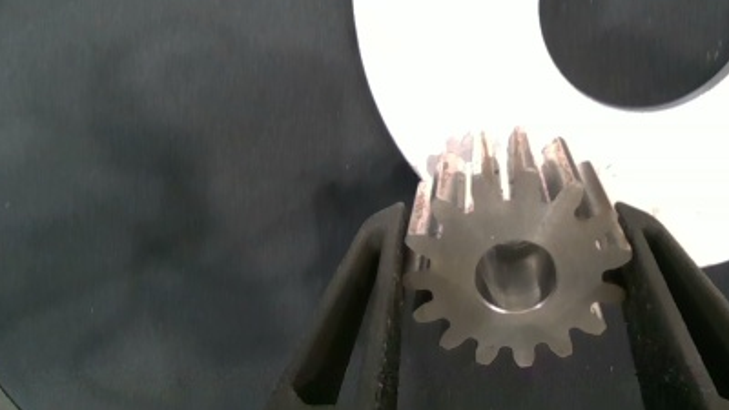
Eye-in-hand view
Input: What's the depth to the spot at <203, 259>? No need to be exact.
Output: 0.19 m.
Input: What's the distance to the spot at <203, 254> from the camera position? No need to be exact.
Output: 0.19 m.
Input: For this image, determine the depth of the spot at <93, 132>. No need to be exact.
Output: 0.18 m.
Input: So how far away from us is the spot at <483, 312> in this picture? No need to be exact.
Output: 0.11 m.
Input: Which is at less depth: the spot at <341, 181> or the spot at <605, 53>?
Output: The spot at <605, 53>.
